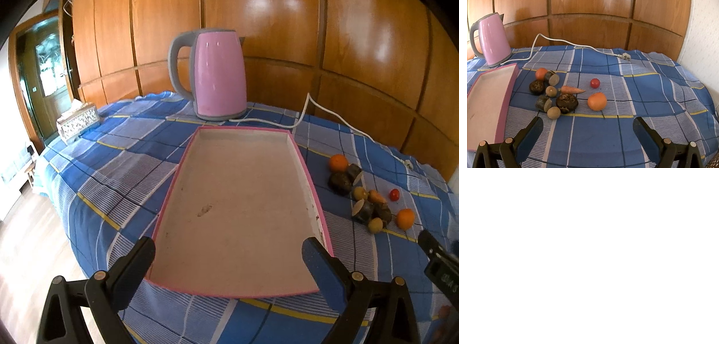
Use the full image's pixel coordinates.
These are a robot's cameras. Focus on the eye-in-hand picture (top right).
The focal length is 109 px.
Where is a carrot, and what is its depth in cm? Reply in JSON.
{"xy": [572, 89], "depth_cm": 25.8}
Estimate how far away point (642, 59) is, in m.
0.436
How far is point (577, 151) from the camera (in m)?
0.156
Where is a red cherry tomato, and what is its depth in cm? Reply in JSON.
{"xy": [595, 83], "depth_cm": 27.7}
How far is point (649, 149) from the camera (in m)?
0.065
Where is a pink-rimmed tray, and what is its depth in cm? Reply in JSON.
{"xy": [508, 83], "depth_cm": 22.6}
